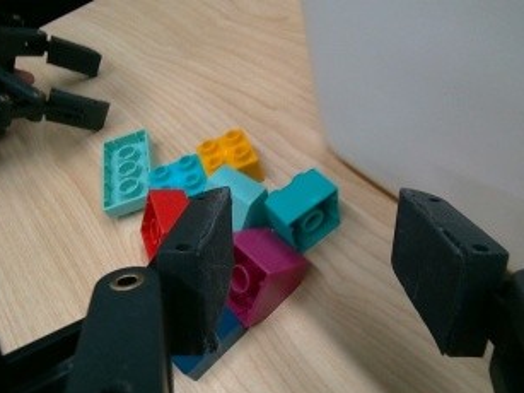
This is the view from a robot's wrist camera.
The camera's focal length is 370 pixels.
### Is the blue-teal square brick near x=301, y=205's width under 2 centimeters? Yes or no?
No

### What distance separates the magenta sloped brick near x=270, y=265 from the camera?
Around 16 centimeters

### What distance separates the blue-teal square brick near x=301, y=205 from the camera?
Around 17 centimeters

